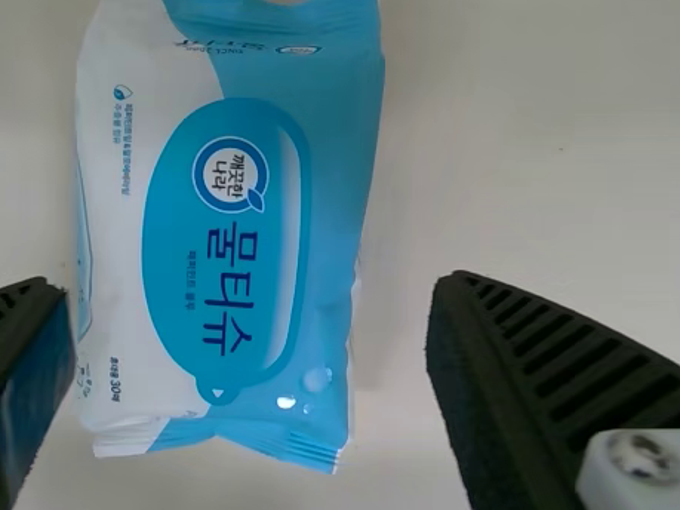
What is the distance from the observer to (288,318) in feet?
0.48

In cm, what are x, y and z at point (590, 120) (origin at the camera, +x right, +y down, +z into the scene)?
(8.5, -4.6, 20.3)

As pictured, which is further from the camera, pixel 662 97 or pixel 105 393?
pixel 662 97

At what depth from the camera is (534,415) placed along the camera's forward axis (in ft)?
0.27

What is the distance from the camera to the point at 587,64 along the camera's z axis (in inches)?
7.80

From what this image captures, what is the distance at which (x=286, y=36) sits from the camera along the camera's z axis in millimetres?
157

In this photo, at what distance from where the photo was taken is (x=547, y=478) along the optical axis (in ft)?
0.24

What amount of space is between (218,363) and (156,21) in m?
0.09

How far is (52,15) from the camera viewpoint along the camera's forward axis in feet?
0.56

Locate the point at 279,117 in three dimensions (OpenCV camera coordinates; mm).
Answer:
(-15, -34, 143)

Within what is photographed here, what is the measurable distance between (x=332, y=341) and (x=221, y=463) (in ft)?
0.31

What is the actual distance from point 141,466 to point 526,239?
0.538ft

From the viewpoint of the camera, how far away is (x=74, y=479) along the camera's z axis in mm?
211

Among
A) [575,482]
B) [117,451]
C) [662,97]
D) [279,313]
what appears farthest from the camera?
[662,97]

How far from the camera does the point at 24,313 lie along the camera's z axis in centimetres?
10.1

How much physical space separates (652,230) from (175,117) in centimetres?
17.2

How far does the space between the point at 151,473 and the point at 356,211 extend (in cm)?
13.5

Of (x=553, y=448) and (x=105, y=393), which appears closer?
(x=553, y=448)

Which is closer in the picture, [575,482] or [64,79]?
[575,482]

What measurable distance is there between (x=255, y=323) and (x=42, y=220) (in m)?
0.09

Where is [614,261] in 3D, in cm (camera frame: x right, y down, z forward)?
(9.9, 0.2, 21.7)

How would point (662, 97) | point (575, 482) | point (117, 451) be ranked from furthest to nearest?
point (662, 97), point (117, 451), point (575, 482)

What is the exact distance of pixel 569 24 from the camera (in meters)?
0.19
